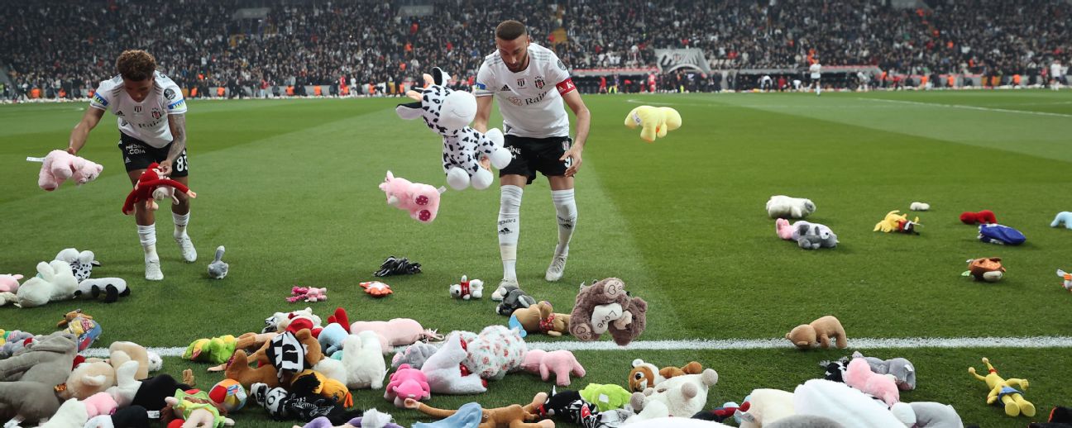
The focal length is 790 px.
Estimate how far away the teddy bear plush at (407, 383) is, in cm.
371.3
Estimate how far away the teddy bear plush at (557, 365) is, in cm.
394.8
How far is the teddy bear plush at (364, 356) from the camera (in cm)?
389.3
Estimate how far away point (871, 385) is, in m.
3.627
